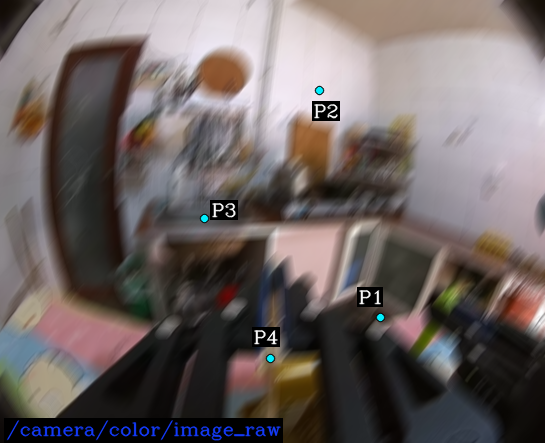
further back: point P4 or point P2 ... point P2
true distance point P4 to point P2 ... 1.9 metres
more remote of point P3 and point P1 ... point P1
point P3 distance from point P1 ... 1.5 metres
